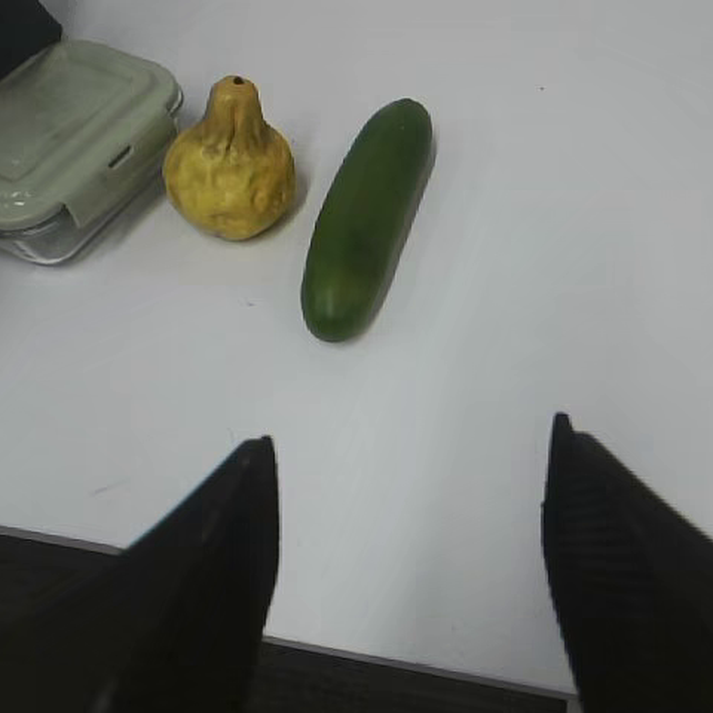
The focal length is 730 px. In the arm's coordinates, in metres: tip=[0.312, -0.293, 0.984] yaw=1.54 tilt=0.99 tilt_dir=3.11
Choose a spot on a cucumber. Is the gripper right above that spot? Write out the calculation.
Cucumber: pixel (372, 201)
Where the gripper would land: (400, 674)
Error right in the image ≈ -0.016 m
Error up in the image ≈ 0.236 m
Image right, in the arm's axes = (cos(yaw), sin(yaw)) = (cos(1.54), sin(1.54)) = (0.031, 1.000)
Image up, in the arm's axes = (-sin(yaw), cos(yaw)) = (-1.000, 0.031)
Move = error right · image right + error up · image up = -0.016 · (0.031, 1.000) + 0.236 · (-1.000, 0.031) = (-0.236, -0.009) m
Target = tip + move = (0.312, -0.293) + (-0.236, -0.009) = (0.076, -0.302) m
Length of the move = √((-0.236)² + (-0.009)²) = 0.236 m
Lined up (within 0.02 m)? 0.236 ≥ 0.02, so no
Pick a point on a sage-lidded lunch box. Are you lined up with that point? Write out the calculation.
Sage-lidded lunch box: pixel (48, 155)
Where the gripper would land: (400, 674)
Error right in the image ≈ -0.189 m
Error up in the image ≈ 0.250 m
Image right, in the arm's axes = (cos(yaw), sin(yaw)) = (cos(1.54), sin(1.54)) = (0.031, 1.000)
Image up, in the arm's axes = (-sin(yaw), cos(yaw)) = (-1.000, 0.031)
Move = error right · image right + error up · image up = -0.189 · (0.031, 1.000) + 0.250 · (-1.000, 0.031) = (-0.256, -0.181) m
Target = tip + move = (0.312, -0.293) + (-0.256, -0.181) = (0.056, -0.474) m
Length of the move = √((-0.256)² + (-0.181)²) = 0.314 m
Lined up (within 0.02 m)? 0.314 ≥ 0.02, so no
